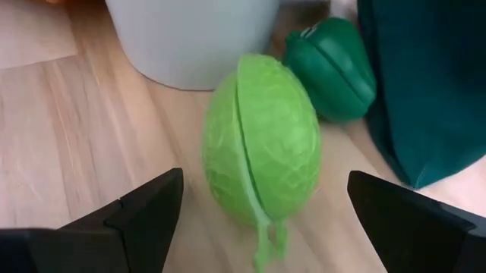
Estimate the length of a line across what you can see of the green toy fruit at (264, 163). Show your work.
Actual span ≈ 4.6 cm
Edges: (203, 163), (319, 163)
Apparent span = 319 − 203 = 116 px
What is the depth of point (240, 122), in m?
0.092
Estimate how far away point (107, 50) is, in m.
0.154
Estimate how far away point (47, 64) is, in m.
0.142
